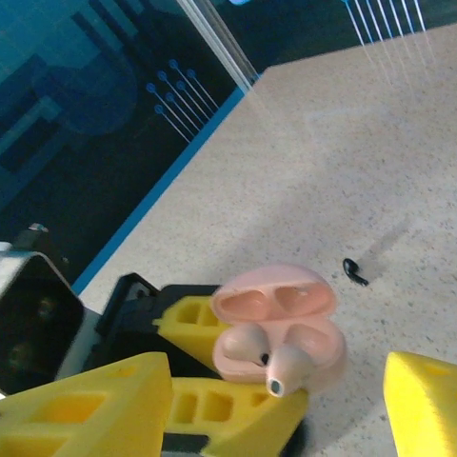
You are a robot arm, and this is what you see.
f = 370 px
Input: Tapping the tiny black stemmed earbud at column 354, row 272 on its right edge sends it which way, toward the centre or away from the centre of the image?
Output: toward the centre
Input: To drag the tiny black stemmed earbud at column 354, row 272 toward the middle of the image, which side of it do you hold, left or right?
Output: left
